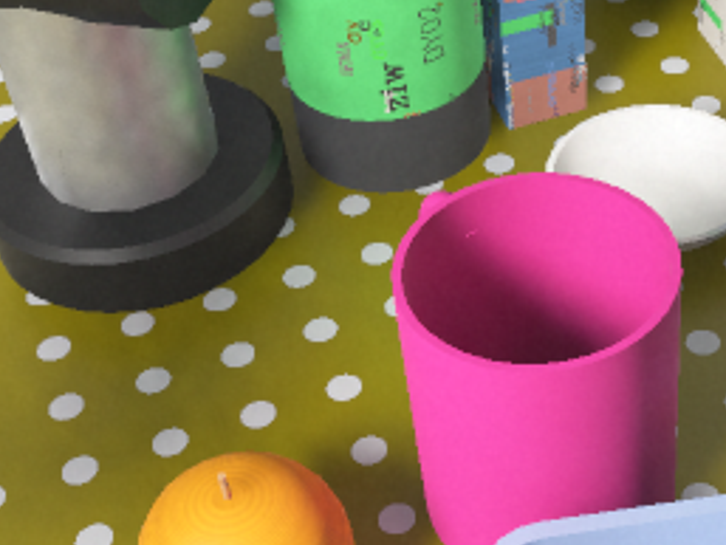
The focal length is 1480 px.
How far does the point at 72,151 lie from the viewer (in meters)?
0.59

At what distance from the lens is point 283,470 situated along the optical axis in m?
0.47

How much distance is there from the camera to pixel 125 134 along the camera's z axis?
1.928 feet

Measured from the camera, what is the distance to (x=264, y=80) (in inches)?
28.63
